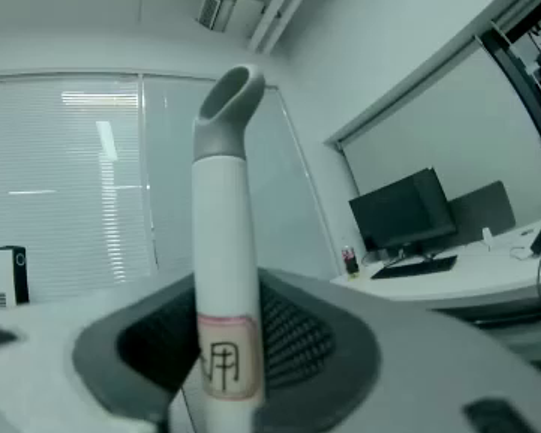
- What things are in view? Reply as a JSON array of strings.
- ["white tube with grey angled tip", "gripper fingers", "monitor", "keyboard", "desk", "bottle", "window blinds"]
- Tell me how far into the scene the surface at <303, 50> sits, measured from the camera. I need it in meters. Tell me briefly.
- I'd say 1.7 metres.
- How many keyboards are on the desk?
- There is one keyboard on the desk.
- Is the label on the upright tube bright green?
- No, it's pinkish-beige.
